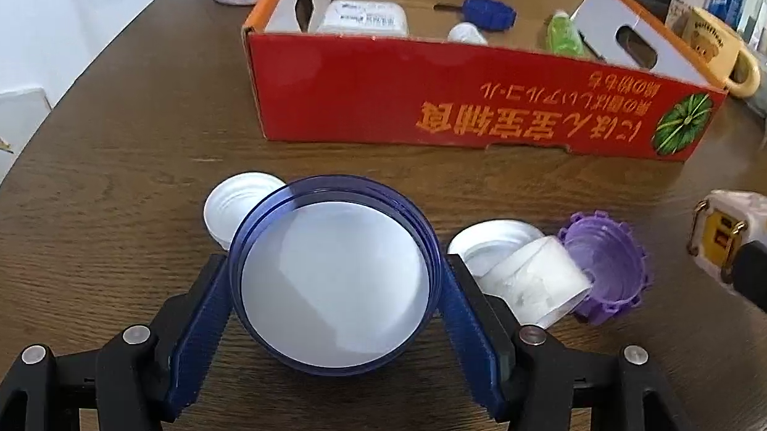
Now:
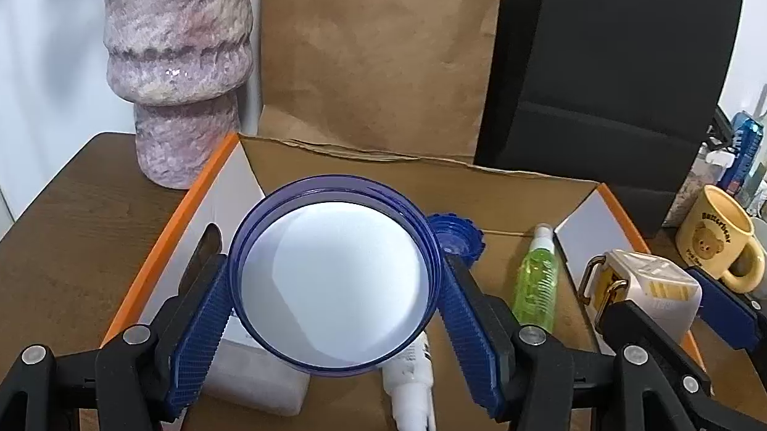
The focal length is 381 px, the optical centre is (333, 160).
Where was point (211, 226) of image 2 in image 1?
out of view
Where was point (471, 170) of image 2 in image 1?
out of view
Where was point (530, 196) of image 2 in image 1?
out of view
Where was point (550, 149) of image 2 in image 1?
out of view
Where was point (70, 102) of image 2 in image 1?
out of view
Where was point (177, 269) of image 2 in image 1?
out of view
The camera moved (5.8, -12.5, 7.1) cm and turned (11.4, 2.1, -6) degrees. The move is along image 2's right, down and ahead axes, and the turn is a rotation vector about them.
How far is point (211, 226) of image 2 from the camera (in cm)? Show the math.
Match in image 1: out of view, so can't triangulate
Estimated depth ≈ 23.5 cm
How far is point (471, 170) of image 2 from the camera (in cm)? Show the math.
Match in image 1: out of view, so can't triangulate
Estimated depth ≈ 28.7 cm
